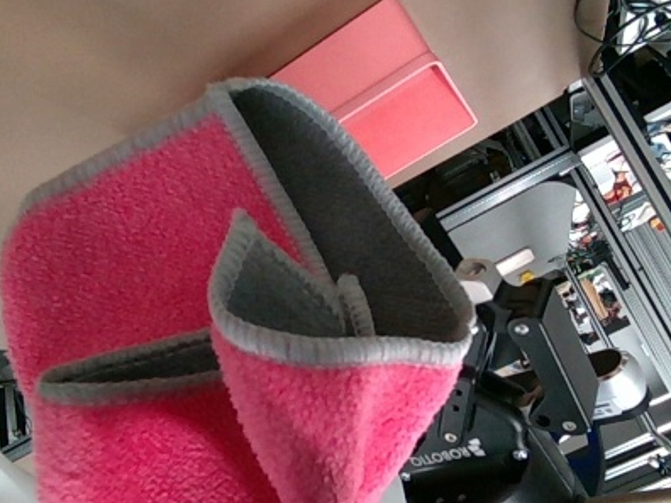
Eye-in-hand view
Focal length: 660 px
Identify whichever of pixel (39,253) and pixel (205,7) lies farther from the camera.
pixel (205,7)
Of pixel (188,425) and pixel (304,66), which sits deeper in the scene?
pixel (304,66)
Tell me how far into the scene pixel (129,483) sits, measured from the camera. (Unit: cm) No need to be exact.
15 cm
